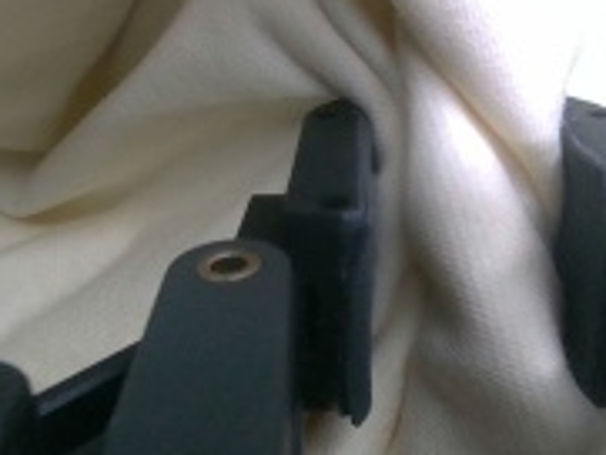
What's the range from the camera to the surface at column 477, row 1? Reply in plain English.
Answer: From the viewpoint of this photo, the surface at column 477, row 1 is 8.9 centimeters away.
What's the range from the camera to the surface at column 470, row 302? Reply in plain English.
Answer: From the viewpoint of this photo, the surface at column 470, row 302 is 9.0 centimeters away.
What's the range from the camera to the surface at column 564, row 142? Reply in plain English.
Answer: From the viewpoint of this photo, the surface at column 564, row 142 is 9.1 centimeters away.
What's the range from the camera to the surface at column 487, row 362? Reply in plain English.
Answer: From the viewpoint of this photo, the surface at column 487, row 362 is 8.9 centimeters away.
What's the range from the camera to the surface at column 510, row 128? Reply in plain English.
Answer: From the viewpoint of this photo, the surface at column 510, row 128 is 9.2 centimeters away.
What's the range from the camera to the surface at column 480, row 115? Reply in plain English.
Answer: From the viewpoint of this photo, the surface at column 480, row 115 is 9.3 centimeters away.
